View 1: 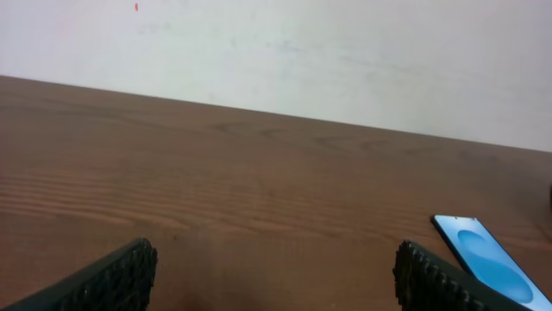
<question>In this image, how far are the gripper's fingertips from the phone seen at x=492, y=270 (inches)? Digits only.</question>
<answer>14.2</answer>
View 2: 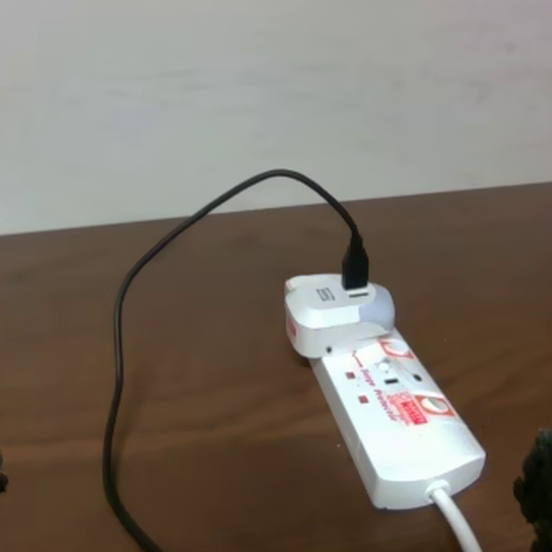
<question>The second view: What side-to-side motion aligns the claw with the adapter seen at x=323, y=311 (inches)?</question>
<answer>right: 1.9</answer>
